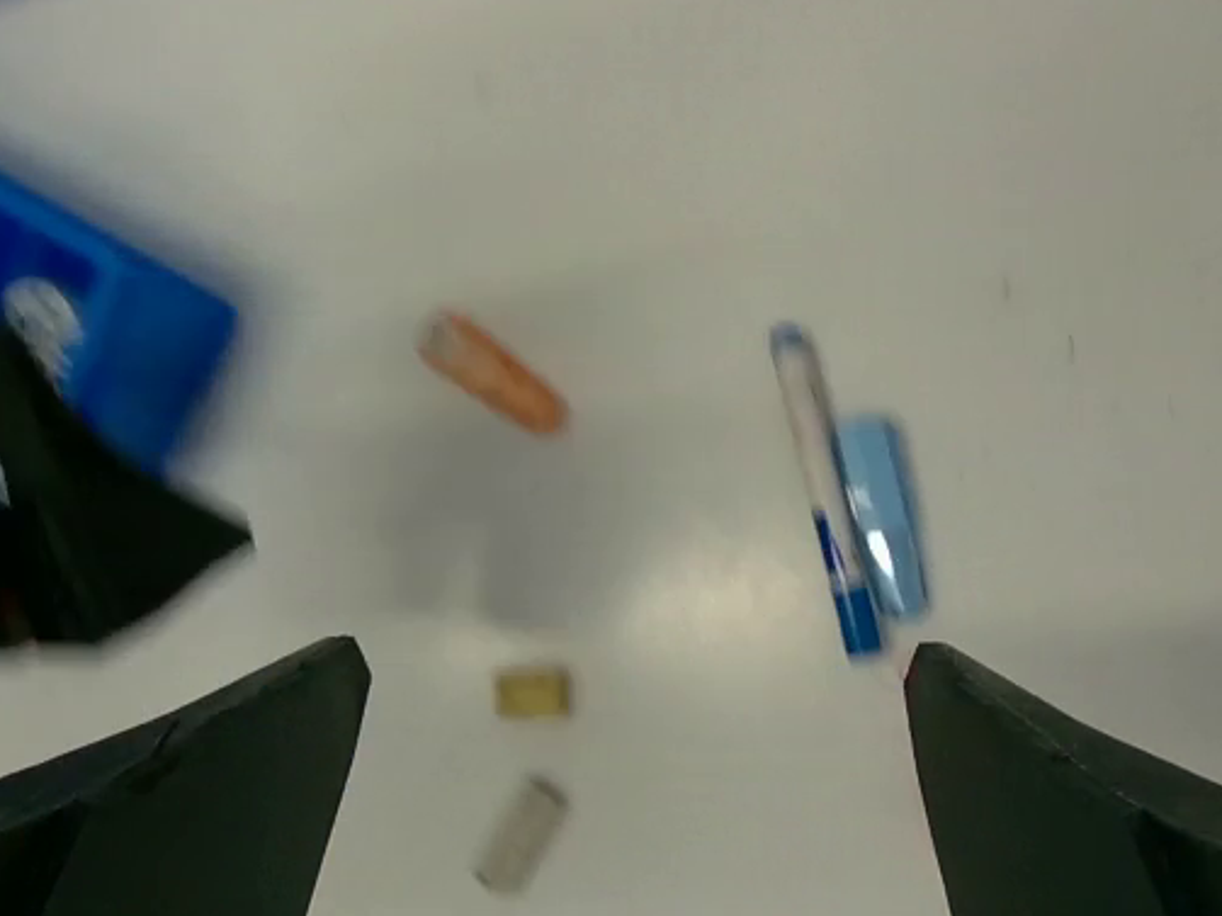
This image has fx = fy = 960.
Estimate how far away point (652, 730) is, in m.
0.429
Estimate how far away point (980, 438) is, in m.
0.390
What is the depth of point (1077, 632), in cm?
37.5
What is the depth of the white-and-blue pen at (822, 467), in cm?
41.6
